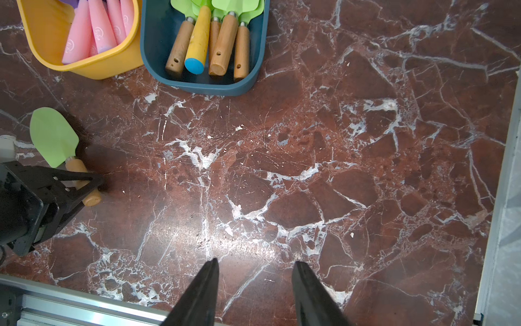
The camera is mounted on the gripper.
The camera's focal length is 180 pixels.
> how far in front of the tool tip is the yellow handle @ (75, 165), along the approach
The yellow handle @ (75, 165): 0.205 metres.
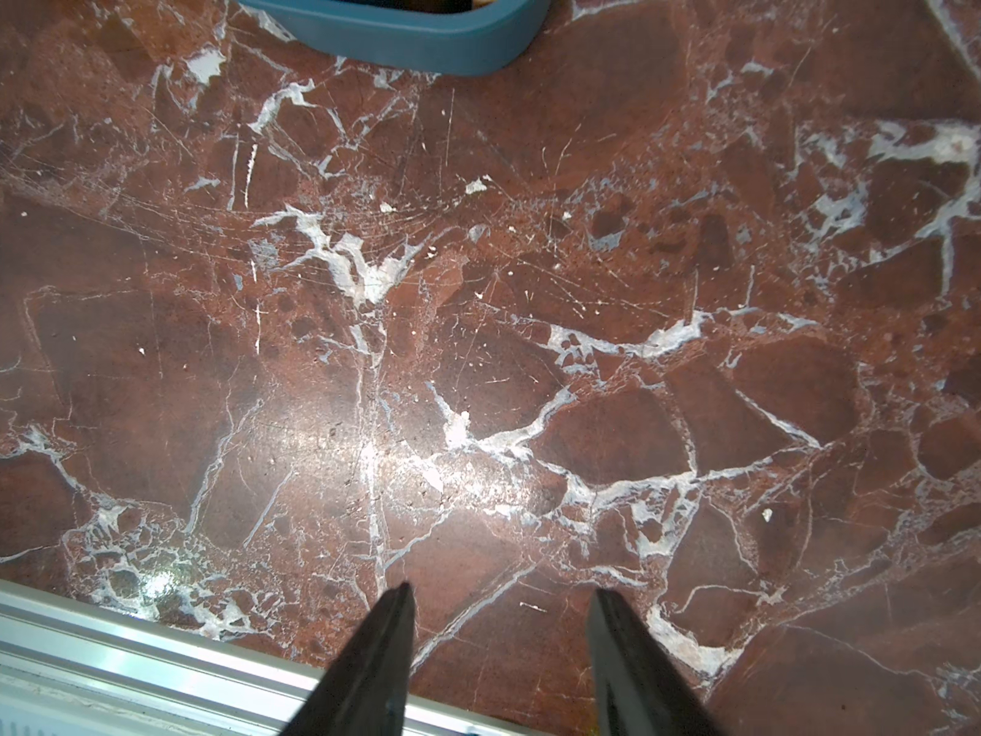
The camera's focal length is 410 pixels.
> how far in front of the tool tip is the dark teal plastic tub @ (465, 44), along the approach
The dark teal plastic tub @ (465, 44): 0.139 metres.
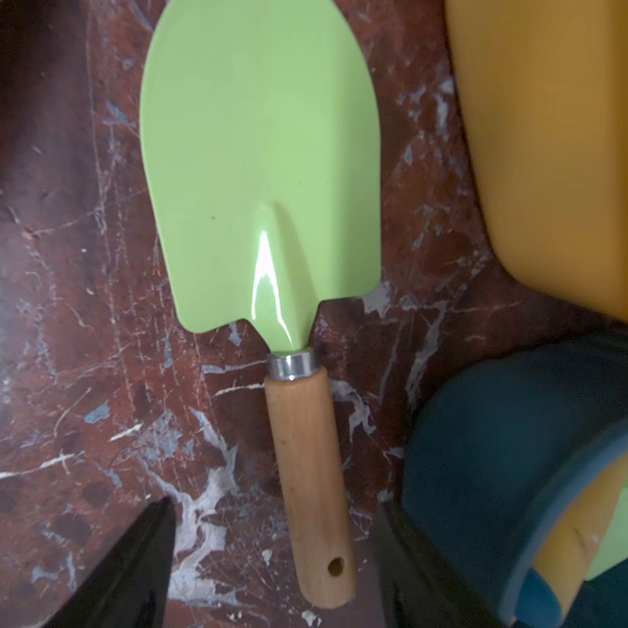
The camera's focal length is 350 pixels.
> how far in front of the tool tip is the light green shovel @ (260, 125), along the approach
The light green shovel @ (260, 125): 0.056 metres.
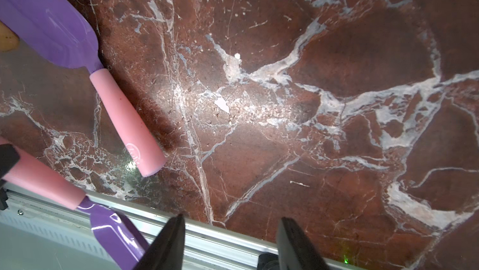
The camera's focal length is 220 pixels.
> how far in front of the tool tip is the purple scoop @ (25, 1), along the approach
The purple scoop @ (25, 1): 0.138 metres.
